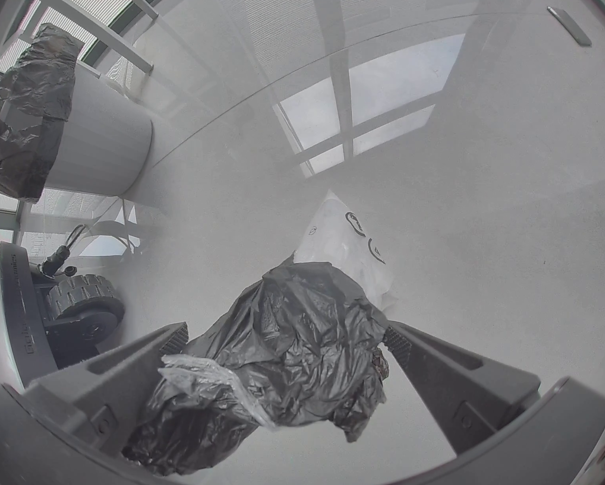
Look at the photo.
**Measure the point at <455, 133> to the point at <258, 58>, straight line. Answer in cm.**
28.3 cm.

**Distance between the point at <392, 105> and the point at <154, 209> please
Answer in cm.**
35.5 cm.

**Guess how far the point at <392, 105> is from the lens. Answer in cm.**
18.7 cm.

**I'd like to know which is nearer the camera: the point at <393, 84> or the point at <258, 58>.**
The point at <393, 84>.

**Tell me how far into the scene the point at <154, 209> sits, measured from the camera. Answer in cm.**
26.7 cm.

